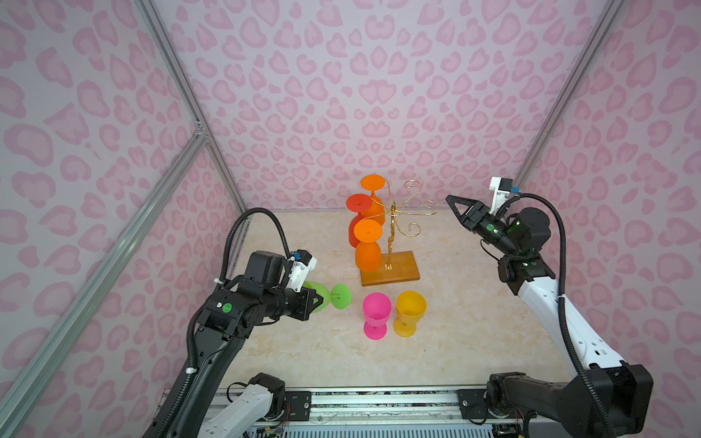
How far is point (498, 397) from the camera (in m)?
0.67
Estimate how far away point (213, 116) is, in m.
0.93
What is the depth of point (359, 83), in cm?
86.8
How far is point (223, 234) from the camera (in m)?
1.09
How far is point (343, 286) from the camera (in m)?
0.81
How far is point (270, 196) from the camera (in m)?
1.21
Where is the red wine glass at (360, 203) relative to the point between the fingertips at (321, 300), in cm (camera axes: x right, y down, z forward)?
9.5, -25.0, 10.0
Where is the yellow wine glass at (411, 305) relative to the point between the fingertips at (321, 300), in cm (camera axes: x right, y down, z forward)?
24.7, 4.7, 12.6
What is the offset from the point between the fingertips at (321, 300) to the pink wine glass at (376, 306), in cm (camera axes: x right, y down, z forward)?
14.5, 5.4, 14.2
